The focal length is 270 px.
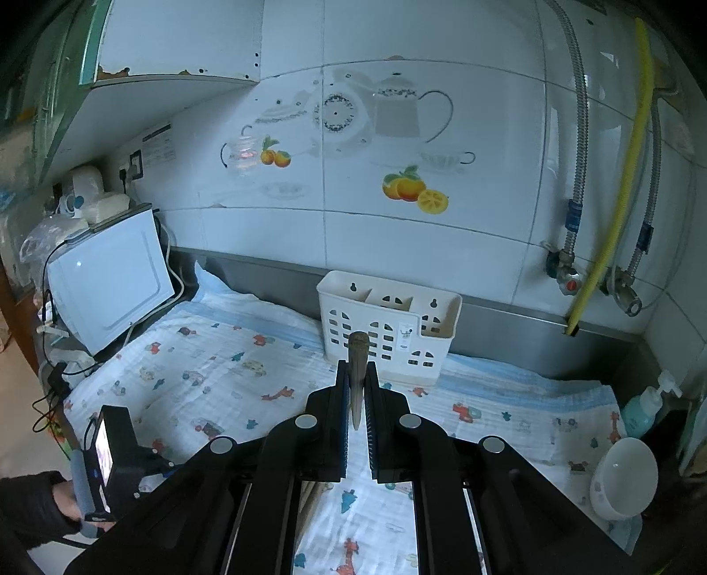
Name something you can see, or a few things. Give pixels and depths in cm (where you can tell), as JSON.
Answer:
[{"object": "yellow hose", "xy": [627, 177]}, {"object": "white appliance", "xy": [110, 274]}, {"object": "caddy", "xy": [389, 327], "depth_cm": 35.1}]

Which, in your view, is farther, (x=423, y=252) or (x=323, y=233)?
(x=323, y=233)

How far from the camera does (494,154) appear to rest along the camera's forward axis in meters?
0.294

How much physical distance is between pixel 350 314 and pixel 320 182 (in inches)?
8.66

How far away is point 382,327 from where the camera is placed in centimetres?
35.4

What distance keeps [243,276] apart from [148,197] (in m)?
0.436

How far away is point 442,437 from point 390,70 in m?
0.420

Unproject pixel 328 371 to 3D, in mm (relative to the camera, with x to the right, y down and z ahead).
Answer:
(-38, 115, 431)

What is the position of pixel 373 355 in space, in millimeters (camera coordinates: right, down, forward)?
(31, 79, 391)

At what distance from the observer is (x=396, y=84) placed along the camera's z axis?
289 mm

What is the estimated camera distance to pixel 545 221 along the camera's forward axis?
30.9 centimetres

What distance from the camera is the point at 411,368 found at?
383 mm

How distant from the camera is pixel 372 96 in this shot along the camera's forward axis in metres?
0.310

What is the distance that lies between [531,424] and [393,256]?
350mm

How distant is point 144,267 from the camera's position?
1.671 ft

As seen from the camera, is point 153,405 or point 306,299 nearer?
point 153,405

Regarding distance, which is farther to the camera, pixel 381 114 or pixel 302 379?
pixel 302 379

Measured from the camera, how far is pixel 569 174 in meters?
0.258
